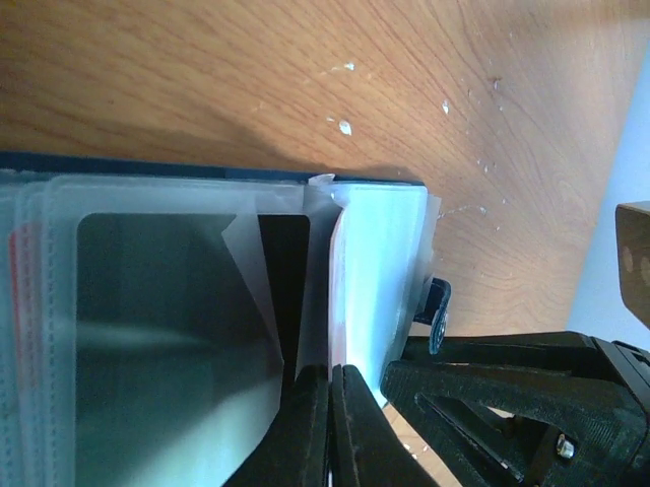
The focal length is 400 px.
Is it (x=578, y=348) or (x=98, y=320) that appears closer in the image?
(x=98, y=320)

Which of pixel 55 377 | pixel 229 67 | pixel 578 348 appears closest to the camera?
pixel 55 377

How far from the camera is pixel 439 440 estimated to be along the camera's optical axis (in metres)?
0.153

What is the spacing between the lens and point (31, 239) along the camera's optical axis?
0.206ft

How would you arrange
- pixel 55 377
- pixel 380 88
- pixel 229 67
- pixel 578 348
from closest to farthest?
pixel 55 377 → pixel 229 67 → pixel 380 88 → pixel 578 348

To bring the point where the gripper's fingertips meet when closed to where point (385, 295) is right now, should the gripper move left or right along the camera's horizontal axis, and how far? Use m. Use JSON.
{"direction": "right", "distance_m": 0.022}

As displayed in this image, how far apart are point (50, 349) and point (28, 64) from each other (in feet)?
0.157

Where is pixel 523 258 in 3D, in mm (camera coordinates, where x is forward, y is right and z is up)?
(322, 165, -11)

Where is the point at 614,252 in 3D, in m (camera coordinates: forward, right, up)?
(0.598, 0.446, -0.011)

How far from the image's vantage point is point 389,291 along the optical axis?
149 millimetres

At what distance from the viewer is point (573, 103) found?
1.091ft

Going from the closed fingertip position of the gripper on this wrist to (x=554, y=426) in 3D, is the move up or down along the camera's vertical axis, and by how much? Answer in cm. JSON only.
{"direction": "down", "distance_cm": 2.5}

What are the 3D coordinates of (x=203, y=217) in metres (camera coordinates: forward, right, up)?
(0.087, -0.026, 0.006)

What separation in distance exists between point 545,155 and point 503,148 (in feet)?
0.318

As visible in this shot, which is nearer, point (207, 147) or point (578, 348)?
point (207, 147)

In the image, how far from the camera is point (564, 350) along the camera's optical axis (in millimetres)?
160

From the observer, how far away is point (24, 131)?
6.6 cm

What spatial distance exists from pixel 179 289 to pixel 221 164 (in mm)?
31

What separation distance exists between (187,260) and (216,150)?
27 mm

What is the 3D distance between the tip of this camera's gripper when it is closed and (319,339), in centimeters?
1.7

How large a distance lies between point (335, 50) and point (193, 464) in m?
0.118

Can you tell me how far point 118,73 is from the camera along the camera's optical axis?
2.94 inches

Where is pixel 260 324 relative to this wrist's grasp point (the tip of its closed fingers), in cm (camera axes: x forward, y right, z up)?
(1.3, -1.8, 1.3)

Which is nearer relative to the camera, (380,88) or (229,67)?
(229,67)

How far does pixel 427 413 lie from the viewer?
15.5cm

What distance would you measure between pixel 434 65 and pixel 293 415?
0.143 meters

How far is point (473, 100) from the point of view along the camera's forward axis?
0.191 metres
